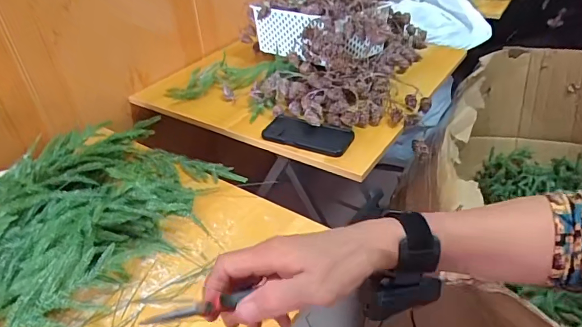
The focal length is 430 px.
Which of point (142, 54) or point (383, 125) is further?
point (142, 54)

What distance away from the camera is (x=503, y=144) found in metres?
1.260

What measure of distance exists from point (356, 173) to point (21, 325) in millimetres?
500

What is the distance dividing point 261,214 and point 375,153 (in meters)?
0.237

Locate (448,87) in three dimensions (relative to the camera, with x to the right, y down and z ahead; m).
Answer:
(0.476, -0.229, 1.300)

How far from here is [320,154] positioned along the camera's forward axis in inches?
29.65

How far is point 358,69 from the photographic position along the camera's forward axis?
0.853m

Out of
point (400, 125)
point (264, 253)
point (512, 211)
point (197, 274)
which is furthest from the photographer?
point (400, 125)

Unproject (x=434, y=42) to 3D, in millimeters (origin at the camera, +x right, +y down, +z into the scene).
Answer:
(372, -315, 1118)

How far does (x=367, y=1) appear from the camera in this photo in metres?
0.949

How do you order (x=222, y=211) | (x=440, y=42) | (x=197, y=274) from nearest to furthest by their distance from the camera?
(x=197, y=274) < (x=222, y=211) < (x=440, y=42)

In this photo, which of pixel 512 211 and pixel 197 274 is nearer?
pixel 512 211

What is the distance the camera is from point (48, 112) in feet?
2.712

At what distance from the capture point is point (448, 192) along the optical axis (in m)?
0.775

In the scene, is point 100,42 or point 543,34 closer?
point 100,42

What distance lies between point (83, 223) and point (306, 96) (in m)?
0.455

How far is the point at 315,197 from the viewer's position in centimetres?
130.8

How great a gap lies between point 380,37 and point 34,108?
664 mm

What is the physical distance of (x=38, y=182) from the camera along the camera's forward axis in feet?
1.936

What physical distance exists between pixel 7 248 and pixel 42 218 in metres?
0.053

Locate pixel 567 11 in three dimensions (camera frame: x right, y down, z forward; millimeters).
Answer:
(811, -447, 1266)

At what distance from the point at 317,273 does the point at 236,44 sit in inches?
34.93

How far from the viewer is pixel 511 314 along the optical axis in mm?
553
